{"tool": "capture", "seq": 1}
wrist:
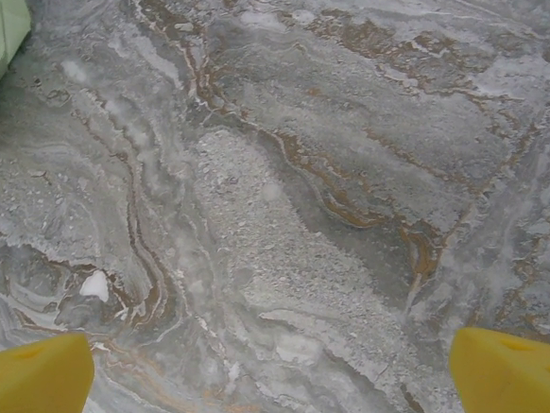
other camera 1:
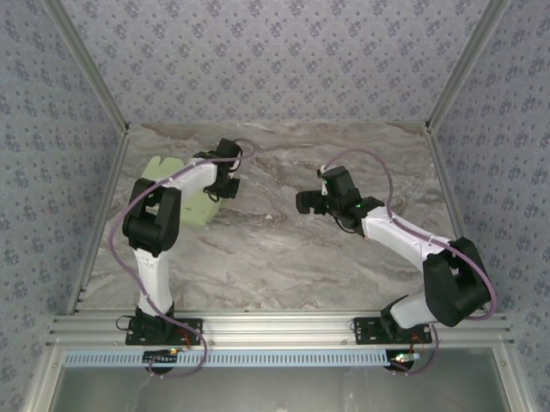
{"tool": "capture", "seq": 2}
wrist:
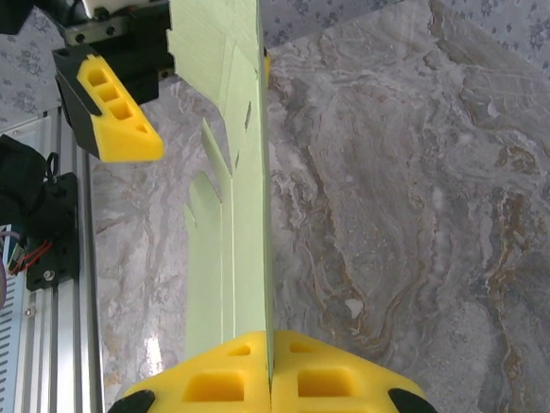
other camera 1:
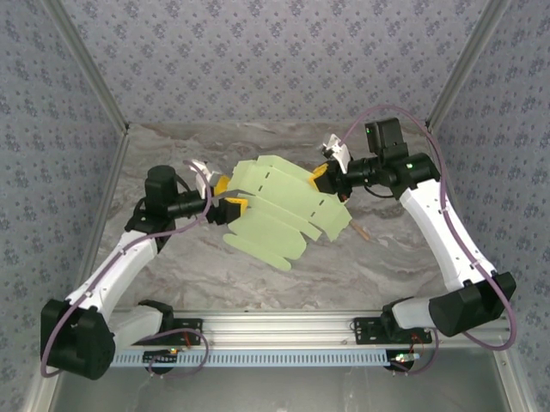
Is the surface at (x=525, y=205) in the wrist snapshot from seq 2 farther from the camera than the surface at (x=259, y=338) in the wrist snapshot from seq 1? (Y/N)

Y

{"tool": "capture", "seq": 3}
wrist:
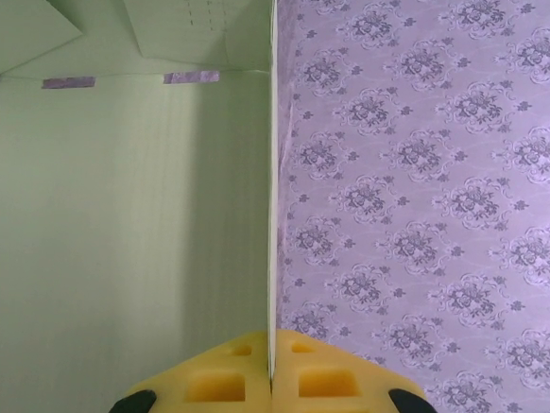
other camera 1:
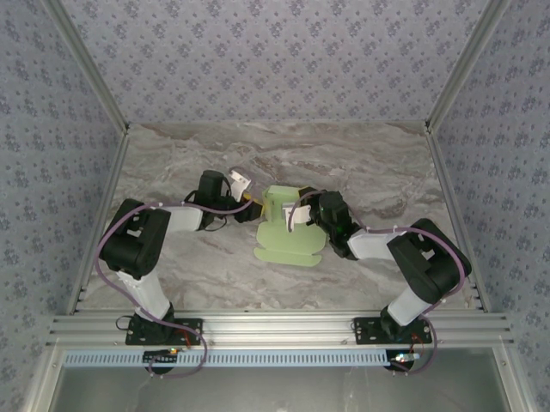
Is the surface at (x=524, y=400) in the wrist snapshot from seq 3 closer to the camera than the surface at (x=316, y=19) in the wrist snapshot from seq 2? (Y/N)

Y

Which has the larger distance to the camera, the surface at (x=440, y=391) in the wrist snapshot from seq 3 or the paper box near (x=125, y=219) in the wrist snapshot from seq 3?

The surface at (x=440, y=391) in the wrist snapshot from seq 3

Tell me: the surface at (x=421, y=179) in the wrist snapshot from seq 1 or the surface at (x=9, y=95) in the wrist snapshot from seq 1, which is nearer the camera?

The surface at (x=421, y=179) in the wrist snapshot from seq 1

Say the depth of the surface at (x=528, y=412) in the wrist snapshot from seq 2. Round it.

13 in

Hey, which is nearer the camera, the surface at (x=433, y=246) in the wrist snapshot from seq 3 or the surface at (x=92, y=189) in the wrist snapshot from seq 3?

The surface at (x=92, y=189) in the wrist snapshot from seq 3

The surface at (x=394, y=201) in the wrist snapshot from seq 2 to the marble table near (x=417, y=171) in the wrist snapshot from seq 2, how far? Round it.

2 in

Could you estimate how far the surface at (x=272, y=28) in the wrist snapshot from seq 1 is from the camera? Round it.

11 in

